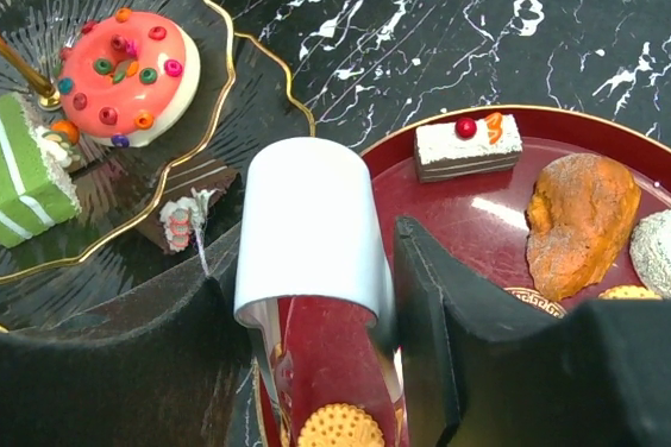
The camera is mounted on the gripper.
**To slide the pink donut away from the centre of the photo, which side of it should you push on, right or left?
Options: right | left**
right

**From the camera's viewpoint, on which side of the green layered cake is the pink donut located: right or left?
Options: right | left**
right

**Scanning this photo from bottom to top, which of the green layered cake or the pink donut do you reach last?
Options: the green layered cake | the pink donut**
the pink donut

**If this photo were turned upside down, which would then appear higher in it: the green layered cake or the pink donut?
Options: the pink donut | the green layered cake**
the green layered cake

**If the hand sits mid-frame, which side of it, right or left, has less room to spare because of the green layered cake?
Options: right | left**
left

